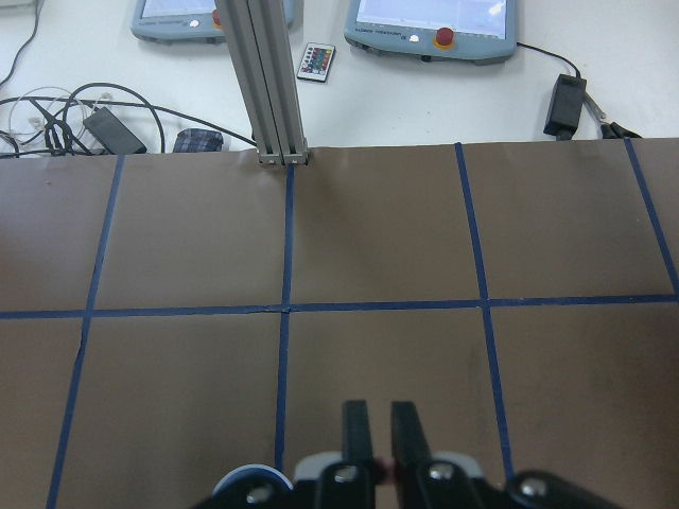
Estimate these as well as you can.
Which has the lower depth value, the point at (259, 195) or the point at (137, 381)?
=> the point at (137, 381)
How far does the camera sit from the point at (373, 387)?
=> Around 22.1 in.
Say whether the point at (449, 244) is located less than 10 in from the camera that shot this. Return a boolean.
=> false
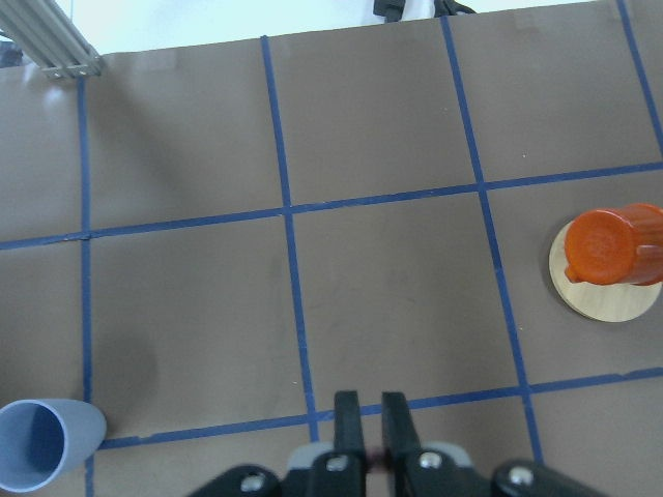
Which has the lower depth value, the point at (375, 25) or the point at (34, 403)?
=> the point at (34, 403)
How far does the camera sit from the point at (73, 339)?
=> Around 21.7 in.
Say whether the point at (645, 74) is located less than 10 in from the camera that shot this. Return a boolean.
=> false
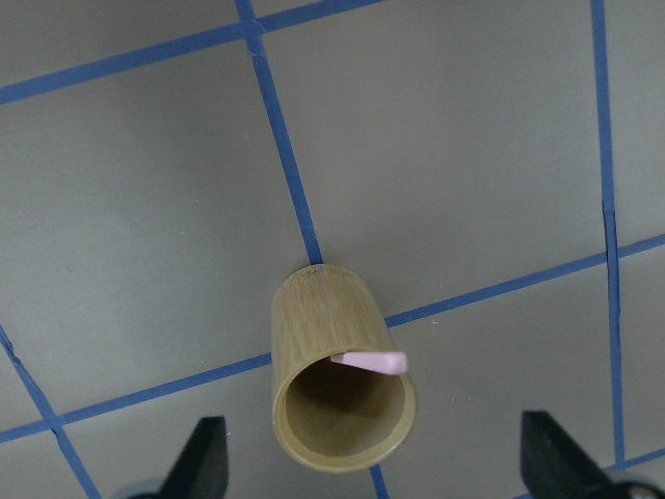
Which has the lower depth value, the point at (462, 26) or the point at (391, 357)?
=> the point at (391, 357)
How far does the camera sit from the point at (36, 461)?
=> Around 15.7 in.
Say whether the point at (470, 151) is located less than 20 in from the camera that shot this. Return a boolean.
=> true
